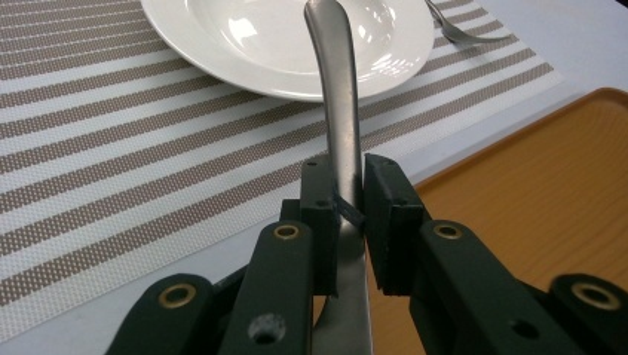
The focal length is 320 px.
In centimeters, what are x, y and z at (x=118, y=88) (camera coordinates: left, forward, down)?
(12.6, 20.6, -5.7)

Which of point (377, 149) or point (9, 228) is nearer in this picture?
point (9, 228)

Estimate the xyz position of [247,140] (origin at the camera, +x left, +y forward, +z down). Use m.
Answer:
(0.042, 0.204, -0.023)

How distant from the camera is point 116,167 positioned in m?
0.179

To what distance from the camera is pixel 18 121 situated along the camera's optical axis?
182mm

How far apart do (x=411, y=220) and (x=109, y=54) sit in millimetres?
237

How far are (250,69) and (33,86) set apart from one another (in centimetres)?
13.2

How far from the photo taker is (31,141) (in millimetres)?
177

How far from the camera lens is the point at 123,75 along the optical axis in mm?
213

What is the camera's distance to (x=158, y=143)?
0.627 feet

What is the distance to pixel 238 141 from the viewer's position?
0.202m

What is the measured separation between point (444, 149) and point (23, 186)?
9.98 inches

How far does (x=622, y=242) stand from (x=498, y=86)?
148 mm

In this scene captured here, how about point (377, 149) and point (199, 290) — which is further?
point (377, 149)

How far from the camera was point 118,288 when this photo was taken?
0.487 feet

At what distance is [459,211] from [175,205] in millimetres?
168

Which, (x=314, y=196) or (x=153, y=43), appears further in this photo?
(x=153, y=43)

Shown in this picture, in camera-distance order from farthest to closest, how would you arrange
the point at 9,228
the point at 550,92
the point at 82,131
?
the point at 550,92 → the point at 82,131 → the point at 9,228

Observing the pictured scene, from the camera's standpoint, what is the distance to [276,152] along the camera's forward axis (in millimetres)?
203

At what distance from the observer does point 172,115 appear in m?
0.204

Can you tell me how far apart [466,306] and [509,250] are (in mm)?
170

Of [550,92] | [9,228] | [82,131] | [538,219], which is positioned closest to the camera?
[9,228]

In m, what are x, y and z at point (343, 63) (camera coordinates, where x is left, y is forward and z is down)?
(-0.010, 0.111, -0.039)
